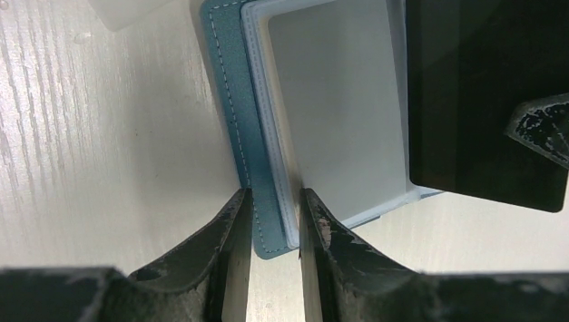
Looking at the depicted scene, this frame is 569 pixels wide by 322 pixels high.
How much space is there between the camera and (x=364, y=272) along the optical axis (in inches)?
2.91

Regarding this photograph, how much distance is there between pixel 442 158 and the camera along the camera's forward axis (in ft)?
0.50

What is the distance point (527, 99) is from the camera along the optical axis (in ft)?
0.41

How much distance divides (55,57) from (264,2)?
6.8cm

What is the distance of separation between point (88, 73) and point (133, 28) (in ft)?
0.07

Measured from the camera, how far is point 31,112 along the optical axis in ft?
0.39

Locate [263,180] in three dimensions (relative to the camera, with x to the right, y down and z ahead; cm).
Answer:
(-0.8, 0.7, 15.0)

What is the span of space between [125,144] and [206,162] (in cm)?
2.9

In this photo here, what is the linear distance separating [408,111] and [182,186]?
3.66 inches

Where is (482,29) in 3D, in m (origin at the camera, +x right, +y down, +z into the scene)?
(0.065, -0.044, 0.128)

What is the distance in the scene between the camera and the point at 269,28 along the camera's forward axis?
13.1 cm

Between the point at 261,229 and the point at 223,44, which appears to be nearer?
the point at 223,44

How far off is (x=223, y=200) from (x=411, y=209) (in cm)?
9.2

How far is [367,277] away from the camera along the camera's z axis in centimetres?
7.1

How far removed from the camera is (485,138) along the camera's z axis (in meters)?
0.14

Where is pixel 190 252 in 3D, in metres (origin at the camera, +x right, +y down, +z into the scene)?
(-0.021, 0.020, 0.086)

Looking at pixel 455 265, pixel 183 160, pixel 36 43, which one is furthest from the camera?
pixel 455 265

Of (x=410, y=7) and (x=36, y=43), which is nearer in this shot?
(x=36, y=43)

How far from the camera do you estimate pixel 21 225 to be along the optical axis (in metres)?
0.13

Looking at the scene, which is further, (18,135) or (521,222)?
(521,222)

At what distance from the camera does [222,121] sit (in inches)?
5.60

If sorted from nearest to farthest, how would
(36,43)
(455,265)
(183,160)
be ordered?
(36,43) → (183,160) → (455,265)

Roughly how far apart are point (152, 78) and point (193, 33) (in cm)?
2.0
